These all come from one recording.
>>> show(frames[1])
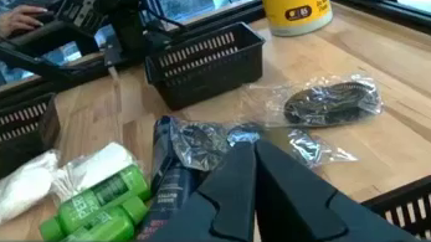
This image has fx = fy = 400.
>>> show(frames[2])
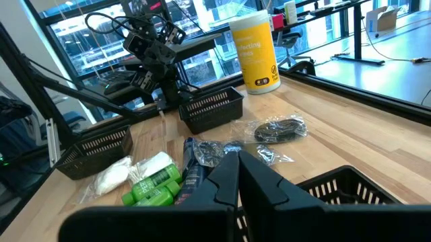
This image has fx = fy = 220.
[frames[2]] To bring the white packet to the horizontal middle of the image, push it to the right.
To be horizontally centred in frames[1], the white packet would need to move right.
